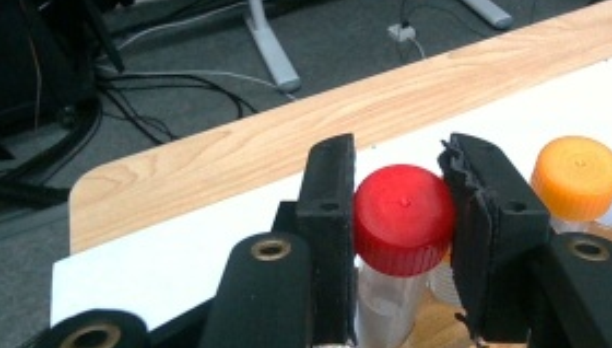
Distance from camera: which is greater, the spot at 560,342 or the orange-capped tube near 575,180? Probably the orange-capped tube near 575,180.
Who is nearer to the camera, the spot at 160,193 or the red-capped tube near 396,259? Should be the red-capped tube near 396,259.
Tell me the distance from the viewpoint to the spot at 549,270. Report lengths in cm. I'd estimate 7cm.
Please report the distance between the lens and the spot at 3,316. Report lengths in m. That's 1.04m.
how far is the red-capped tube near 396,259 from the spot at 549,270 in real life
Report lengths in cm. It comes to 3cm.
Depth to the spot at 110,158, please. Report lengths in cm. Looks like 131cm.
